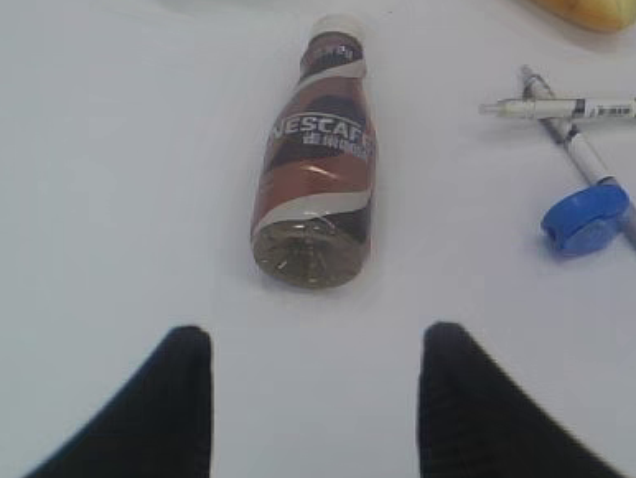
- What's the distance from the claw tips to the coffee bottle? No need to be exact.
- ~27 cm
